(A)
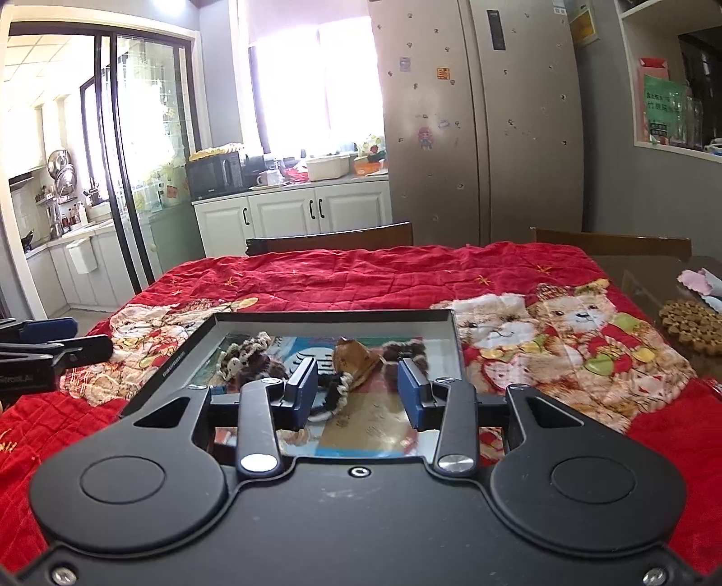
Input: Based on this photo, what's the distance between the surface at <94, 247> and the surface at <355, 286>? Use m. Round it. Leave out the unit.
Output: 2.8
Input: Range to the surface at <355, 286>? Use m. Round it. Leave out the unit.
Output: 0.6
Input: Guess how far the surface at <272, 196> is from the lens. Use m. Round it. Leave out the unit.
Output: 2.0
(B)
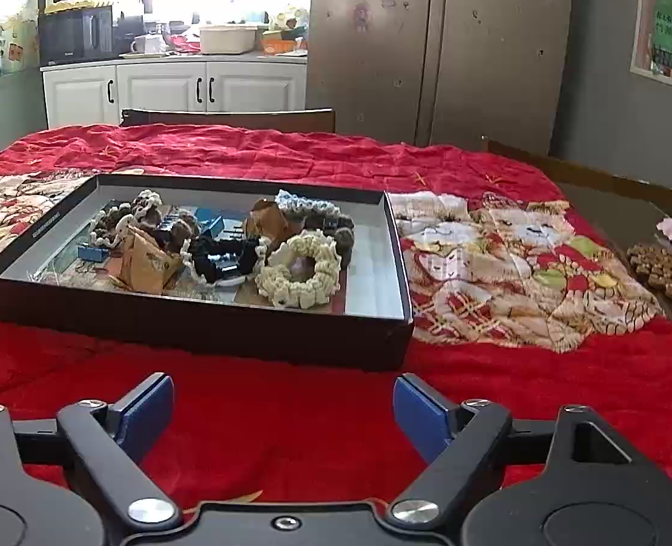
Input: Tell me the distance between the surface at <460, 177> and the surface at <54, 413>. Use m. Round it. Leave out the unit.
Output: 0.6
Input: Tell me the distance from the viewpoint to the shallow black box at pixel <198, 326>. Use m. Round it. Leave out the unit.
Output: 0.3
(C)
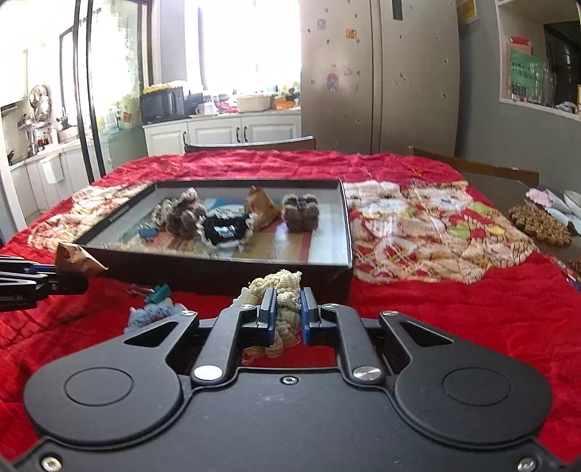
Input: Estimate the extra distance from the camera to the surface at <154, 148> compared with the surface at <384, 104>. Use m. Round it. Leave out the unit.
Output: 0.7
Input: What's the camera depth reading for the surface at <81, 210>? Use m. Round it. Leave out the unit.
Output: 0.4
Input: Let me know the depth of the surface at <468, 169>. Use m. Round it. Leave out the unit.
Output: 0.7
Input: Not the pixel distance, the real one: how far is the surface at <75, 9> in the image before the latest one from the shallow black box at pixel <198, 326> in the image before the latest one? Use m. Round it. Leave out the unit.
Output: 2.2
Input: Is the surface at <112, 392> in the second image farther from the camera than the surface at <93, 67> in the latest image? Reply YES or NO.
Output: NO.
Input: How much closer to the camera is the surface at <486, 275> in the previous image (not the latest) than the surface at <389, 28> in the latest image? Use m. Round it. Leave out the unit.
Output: 0.7
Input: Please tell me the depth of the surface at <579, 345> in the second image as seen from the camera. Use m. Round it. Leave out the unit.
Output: 0.3
